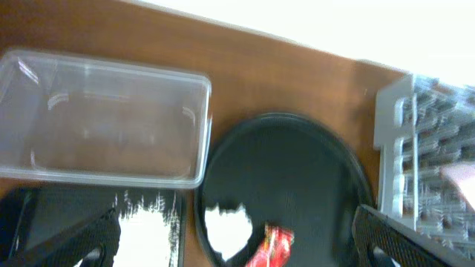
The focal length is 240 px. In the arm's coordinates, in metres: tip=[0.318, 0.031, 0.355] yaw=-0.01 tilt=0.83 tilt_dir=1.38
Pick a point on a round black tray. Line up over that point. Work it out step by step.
Round black tray: pixel (284, 169)
Spot straight below the gripper: (198, 222)
Error right in the image ~ 0.169 m
Error up in the image ~ 0.105 m
Image right, in the arm's axes = (cos(yaw), sin(yaw)) = (cos(-0.01), sin(-0.01)) = (1.000, -0.010)
Image up, in the arm's axes = (-sin(yaw), cos(yaw)) = (0.010, 1.000)
Move = error right * image right + error up * image up = 0.169 * (1.000, -0.010) + 0.105 * (0.010, 1.000) = (0.170, 0.103) m
Target = tip + move = (0.318, 0.031) + (0.170, 0.103) = (0.488, 0.134) m
Distance to move = sqrt(0.170**2 + 0.103**2) = 0.199 m
Lined up to begin with (within 0.02 m)? 0.199 >= 0.02, so no
